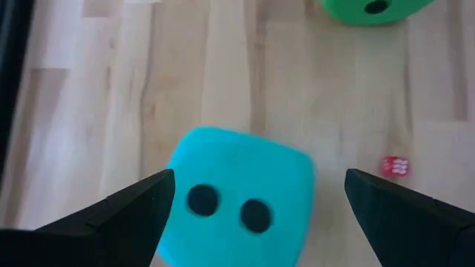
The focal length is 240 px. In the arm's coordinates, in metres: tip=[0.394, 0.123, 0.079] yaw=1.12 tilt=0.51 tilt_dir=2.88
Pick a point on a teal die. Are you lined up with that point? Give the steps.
Teal die: pixel (241, 200)
Where the gripper would land: (262, 177)
Offset right in the image ≈ -0.011 m
Offset up in the image ≈ -0.012 m
Image right, in the arm's axes = (cos(yaw), sin(yaw)) = (cos(1.12), sin(1.12)) = (0.436, 0.900)
Image up, in the arm's axes = (-sin(yaw), cos(yaw)) = (-0.900, 0.436)
Move = offset right × image right + offset up × image up = -0.011 × (0.436, 0.900) + (-0.012) × (-0.900, 0.436) = (0.006, -0.015) m
Goal = tip + move = (0.394, 0.123) + (0.006, -0.015) = (0.400, 0.108) m
Length of the move = √(0.006² + (-0.015)²) = 0.016 m
Lined up (within 0.02 m)? 0.016 < 0.02, so yes
